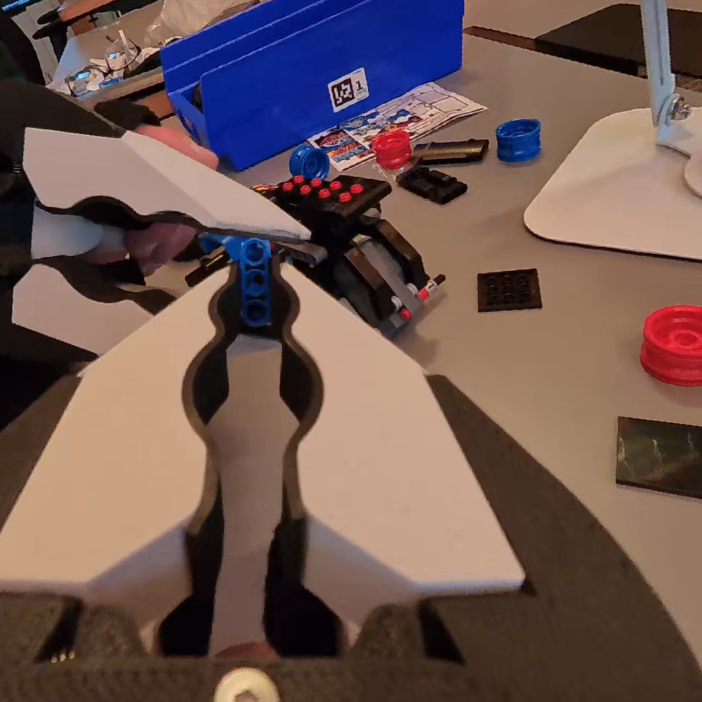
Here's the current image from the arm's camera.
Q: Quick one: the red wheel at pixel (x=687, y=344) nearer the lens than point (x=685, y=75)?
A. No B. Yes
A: B.
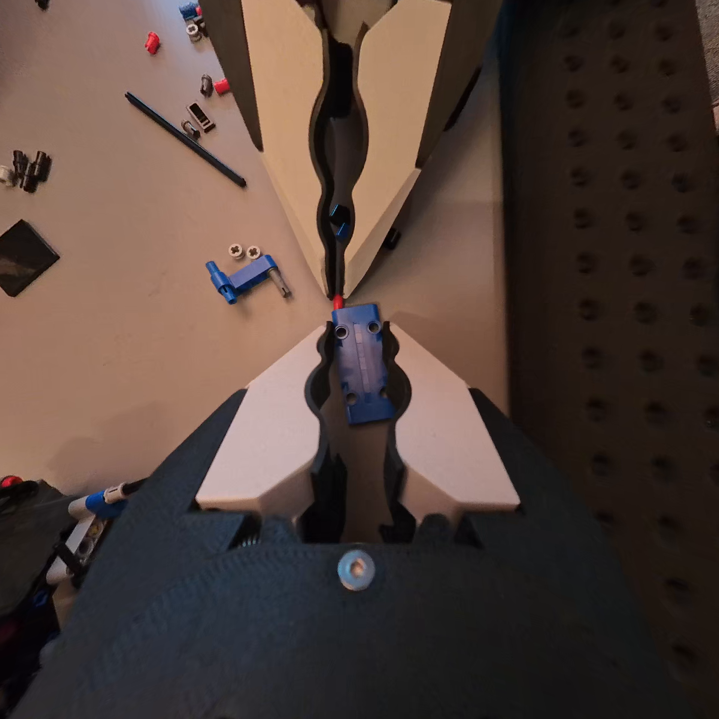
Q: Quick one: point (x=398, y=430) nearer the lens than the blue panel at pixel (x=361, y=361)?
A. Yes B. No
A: A.
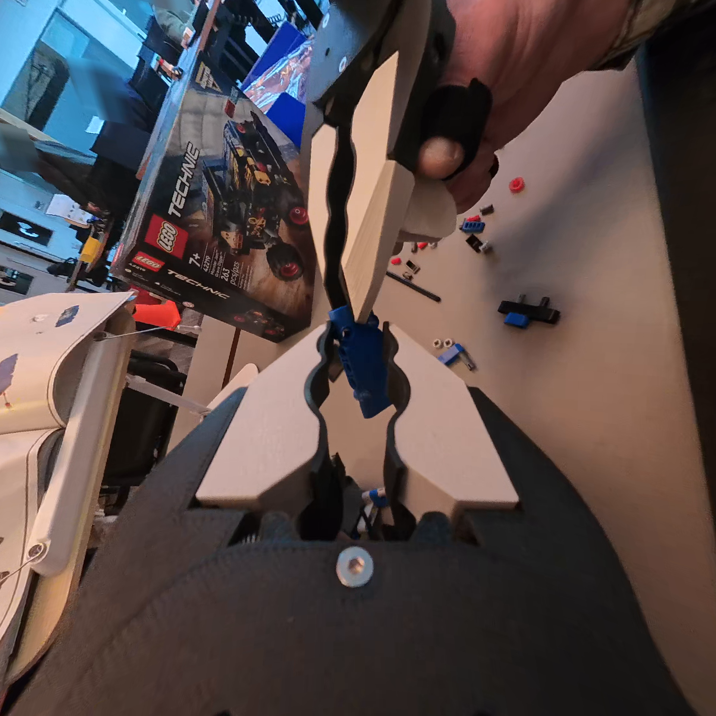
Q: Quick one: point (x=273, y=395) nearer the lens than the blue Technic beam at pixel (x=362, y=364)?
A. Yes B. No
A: A.
